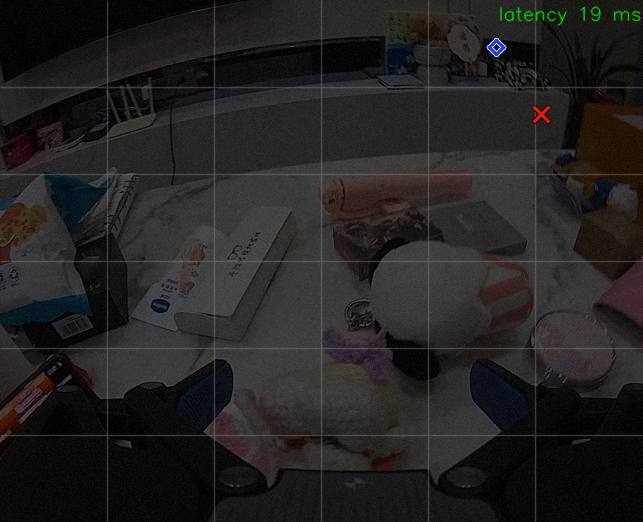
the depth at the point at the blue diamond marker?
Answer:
The point at the blue diamond marker sits about 57 inches away.
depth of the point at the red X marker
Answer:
55 inches, roughly.
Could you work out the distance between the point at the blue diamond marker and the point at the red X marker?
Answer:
About 15 inches, straight-line.
